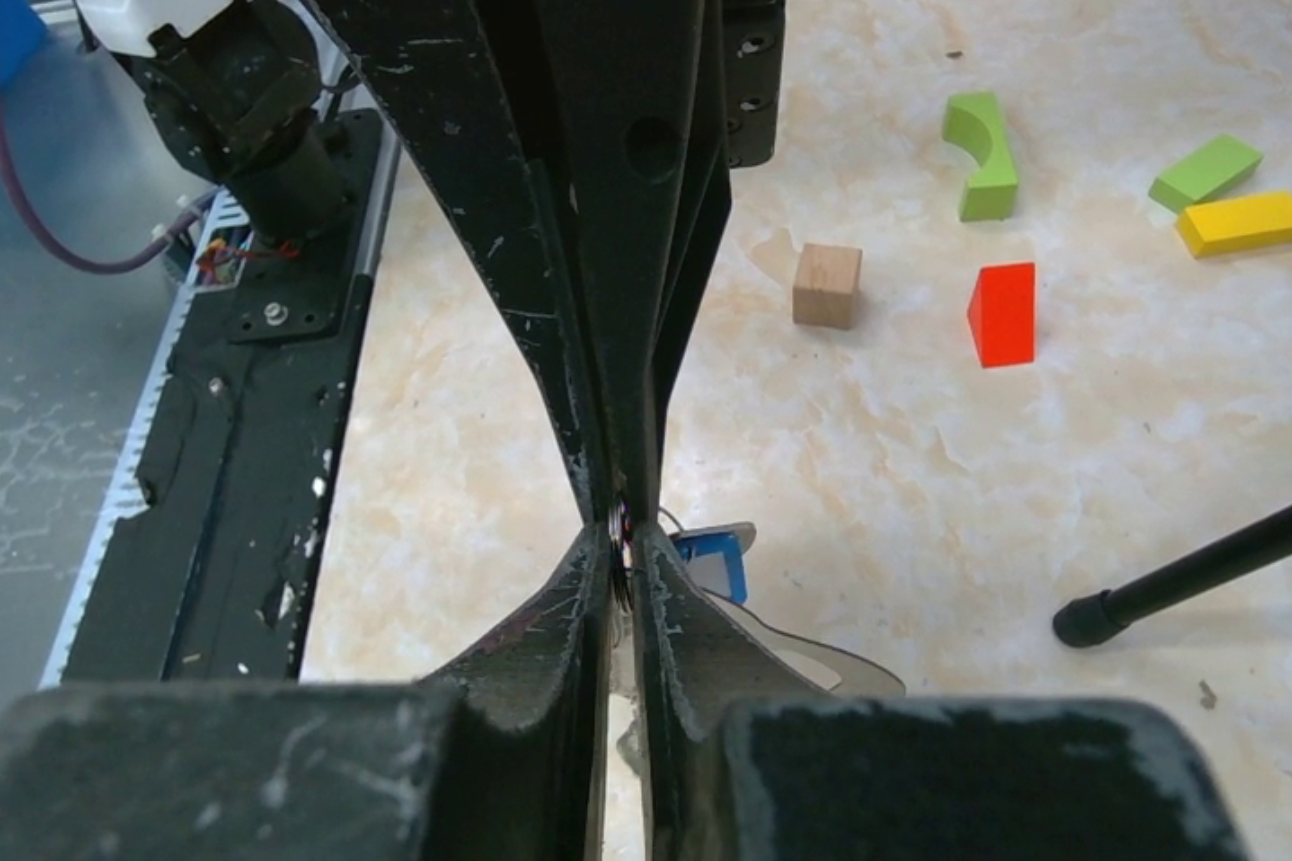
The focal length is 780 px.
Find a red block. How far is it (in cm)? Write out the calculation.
Position in the image: (1001, 308)
Opposite edges: (1001, 266), (1001, 365)
Span in pixels = 365 − 266 = 99 px
Actual span ≈ 4.8 cm
Depth = focal length × actual span / span in pixels = 780 × 4.8 / 99 = 37.8 cm
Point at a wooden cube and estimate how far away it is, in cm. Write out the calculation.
Position in the image: (827, 277)
Opposite edges: (821, 327), (831, 246)
Span in pixels = √((831 − 821)² + (327 − 246)²) = 82 px
Actual span ≈ 4.1 cm
Depth = focal length × actual span / span in pixels = 780 × 4.1 / 82 = 39.0 cm
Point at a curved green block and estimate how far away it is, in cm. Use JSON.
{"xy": [976, 119], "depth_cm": 43.2}
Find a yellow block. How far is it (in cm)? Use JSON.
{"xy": [1256, 221], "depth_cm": 38.4}
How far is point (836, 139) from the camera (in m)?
0.476
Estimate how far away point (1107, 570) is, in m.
0.326
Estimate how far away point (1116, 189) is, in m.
0.423
